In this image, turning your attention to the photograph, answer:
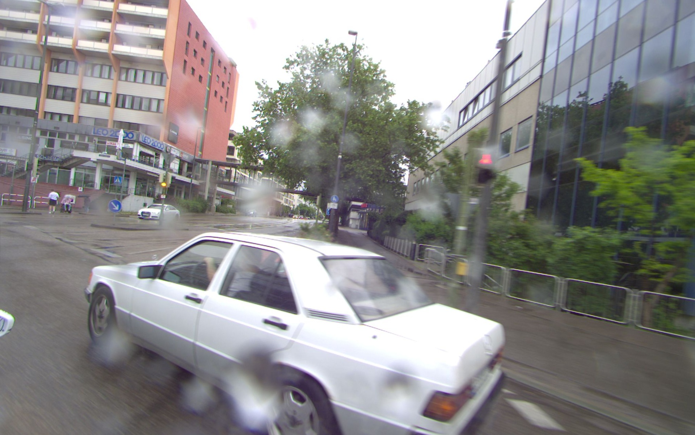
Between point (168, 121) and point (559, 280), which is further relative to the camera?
point (168, 121)

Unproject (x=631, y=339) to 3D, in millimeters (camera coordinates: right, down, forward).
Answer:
(5353, 2046, 6768)

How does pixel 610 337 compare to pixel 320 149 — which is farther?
pixel 320 149

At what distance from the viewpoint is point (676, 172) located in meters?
8.02

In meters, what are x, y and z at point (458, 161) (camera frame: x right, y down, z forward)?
(3.86, -2.24, 12.62)

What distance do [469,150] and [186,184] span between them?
56607 mm

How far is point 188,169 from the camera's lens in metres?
63.2

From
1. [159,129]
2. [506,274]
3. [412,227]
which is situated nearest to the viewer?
[506,274]

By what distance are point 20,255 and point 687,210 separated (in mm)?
13839

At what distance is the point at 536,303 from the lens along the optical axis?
10925 millimetres

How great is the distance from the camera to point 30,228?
13.2 meters

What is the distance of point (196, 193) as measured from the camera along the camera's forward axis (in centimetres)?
6378

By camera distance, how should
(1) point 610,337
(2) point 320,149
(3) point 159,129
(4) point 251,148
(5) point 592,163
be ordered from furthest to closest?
(3) point 159,129, (4) point 251,148, (2) point 320,149, (5) point 592,163, (1) point 610,337

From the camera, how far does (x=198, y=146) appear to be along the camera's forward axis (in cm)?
6173

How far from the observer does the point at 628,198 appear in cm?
761

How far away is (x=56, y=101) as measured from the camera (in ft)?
167

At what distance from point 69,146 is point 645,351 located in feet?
186

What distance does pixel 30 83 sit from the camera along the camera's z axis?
5100 cm

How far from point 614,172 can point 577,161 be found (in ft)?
2.59

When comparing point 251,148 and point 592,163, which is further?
point 251,148

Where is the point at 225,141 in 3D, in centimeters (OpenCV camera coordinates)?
(-2545, -1690, 7341)

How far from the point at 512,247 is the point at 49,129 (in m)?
55.9

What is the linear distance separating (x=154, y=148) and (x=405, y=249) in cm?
4195
